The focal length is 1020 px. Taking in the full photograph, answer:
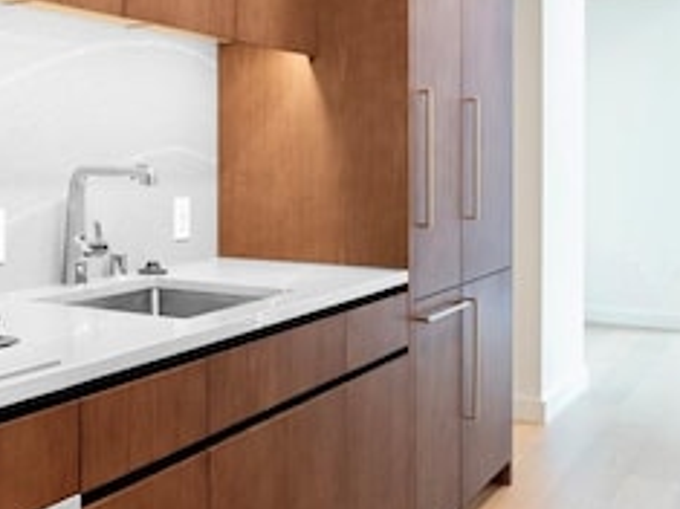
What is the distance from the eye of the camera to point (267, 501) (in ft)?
7.29

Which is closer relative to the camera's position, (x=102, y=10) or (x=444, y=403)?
(x=102, y=10)

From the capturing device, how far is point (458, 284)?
11.6ft

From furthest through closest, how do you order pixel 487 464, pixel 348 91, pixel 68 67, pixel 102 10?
pixel 487 464
pixel 348 91
pixel 68 67
pixel 102 10

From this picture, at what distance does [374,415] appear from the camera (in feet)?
9.29

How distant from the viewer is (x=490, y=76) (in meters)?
3.82

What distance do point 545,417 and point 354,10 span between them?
289 centimetres

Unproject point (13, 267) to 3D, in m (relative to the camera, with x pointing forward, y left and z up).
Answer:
(2.32, 0.77, -0.04)

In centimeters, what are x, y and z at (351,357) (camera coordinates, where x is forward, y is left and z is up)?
(268, -2, -25)

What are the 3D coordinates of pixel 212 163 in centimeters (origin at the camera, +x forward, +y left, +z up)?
(321, 40, 29)

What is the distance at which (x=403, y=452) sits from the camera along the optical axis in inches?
121

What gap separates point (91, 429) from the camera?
161cm

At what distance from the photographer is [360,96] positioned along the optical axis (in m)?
3.09

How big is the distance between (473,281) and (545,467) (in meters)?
1.24

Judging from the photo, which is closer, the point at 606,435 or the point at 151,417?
the point at 151,417

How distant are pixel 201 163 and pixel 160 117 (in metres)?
0.29

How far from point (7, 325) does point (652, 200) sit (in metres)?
7.11

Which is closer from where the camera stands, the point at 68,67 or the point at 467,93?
the point at 68,67

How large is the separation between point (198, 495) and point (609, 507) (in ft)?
8.27

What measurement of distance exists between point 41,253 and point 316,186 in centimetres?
101

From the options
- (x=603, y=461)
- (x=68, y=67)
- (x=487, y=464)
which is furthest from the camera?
(x=603, y=461)

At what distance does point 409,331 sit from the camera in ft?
10.2

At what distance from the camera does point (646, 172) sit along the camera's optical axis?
27.4 feet
